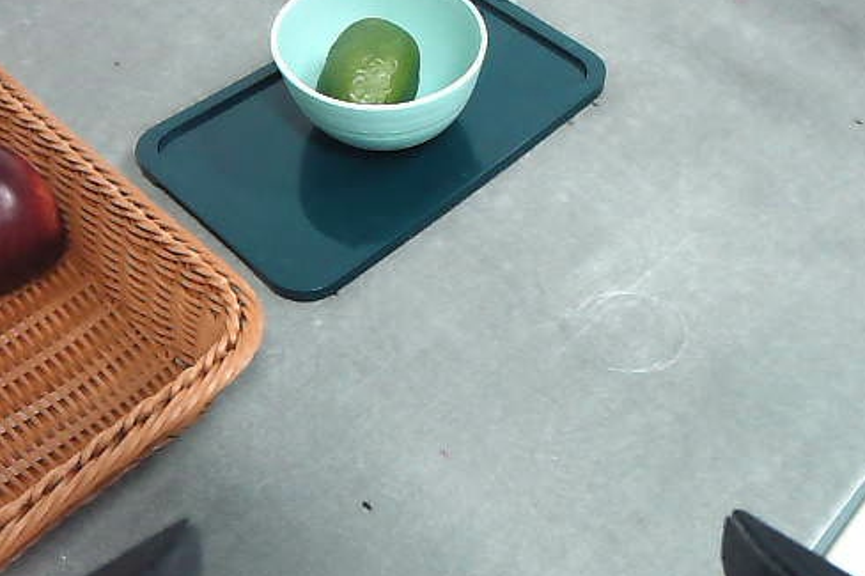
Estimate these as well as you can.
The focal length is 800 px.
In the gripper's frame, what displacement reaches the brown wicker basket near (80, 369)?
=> Left 7 in, down 3 in, forward 10 in.
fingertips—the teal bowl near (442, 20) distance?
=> 17 in.
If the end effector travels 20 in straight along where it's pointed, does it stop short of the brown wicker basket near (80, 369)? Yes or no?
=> No.
